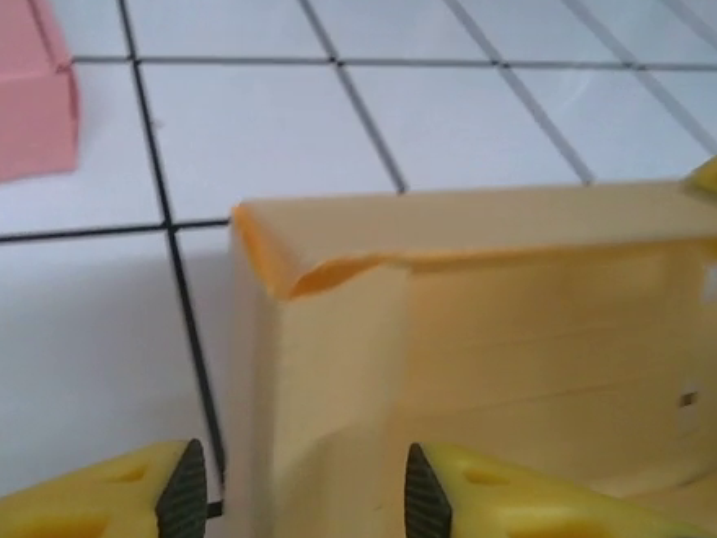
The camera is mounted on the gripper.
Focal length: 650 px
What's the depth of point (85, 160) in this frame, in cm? approximately 23.4 centimeters
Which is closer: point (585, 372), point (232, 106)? point (585, 372)
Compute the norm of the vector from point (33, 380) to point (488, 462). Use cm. approximately 14.3 centimeters
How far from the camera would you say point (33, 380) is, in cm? approximately 17.8 centimeters
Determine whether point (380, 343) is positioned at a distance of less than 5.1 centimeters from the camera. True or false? false
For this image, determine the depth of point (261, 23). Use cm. approximately 32.3 centimeters
